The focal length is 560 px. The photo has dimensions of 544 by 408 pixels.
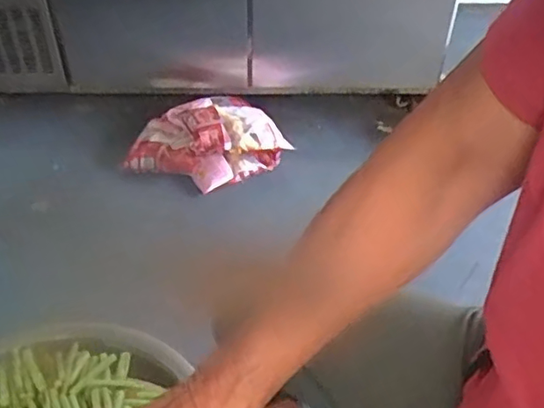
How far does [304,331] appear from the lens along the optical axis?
0.34 m

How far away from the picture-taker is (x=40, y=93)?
1.64 metres

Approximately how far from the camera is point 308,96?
155.5cm

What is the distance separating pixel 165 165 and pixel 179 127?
15.9cm

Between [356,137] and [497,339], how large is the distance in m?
1.34

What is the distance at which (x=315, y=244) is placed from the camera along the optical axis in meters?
0.34

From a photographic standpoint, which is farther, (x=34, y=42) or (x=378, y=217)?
(x=34, y=42)

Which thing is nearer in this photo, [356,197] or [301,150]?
[356,197]

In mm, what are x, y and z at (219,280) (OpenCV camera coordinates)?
(-172, 251, 1830)

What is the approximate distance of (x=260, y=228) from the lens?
1663 millimetres

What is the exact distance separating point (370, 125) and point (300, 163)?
234 millimetres

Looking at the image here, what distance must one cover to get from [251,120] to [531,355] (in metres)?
1.24

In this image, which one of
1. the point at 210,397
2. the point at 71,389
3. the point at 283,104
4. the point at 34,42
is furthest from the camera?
the point at 34,42

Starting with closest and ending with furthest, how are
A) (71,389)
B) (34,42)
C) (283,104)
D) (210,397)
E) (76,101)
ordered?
1. (210,397)
2. (71,389)
3. (283,104)
4. (76,101)
5. (34,42)

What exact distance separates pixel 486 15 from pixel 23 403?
181.4 cm

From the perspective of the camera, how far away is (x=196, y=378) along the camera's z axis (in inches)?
13.38

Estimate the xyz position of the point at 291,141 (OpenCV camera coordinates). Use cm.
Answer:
(5.2, -17.0, 152.4)

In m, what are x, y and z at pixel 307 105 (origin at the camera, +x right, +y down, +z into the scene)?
(0.096, -0.269, 1.547)

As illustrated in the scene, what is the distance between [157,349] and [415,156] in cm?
71.0

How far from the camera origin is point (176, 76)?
193.8cm

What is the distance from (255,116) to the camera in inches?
58.20

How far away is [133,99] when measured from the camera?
1.90 metres
